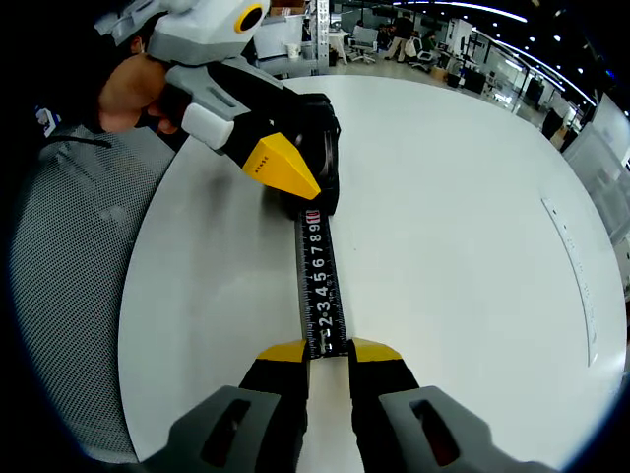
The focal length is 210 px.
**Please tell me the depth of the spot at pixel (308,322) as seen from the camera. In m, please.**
0.119 meters.

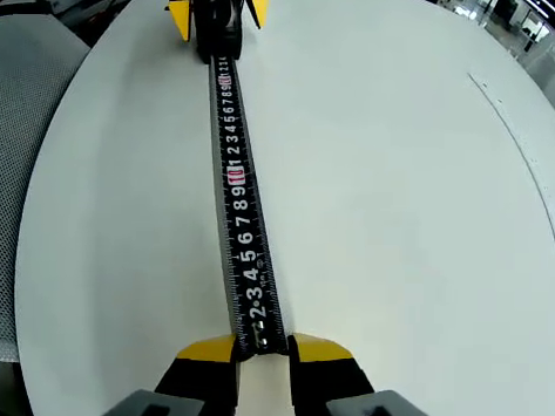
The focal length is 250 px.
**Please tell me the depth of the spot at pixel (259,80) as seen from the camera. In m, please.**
0.203 meters.

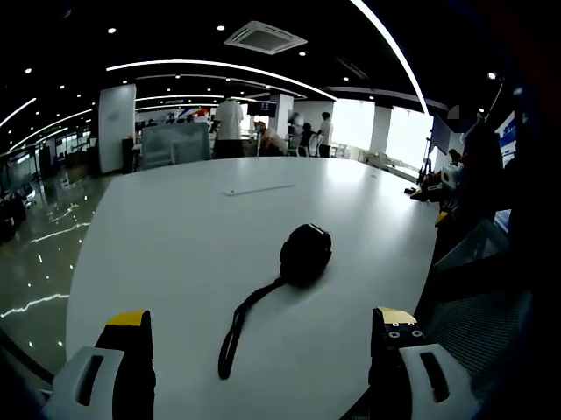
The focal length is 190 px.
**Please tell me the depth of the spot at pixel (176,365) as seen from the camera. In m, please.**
0.147 meters.

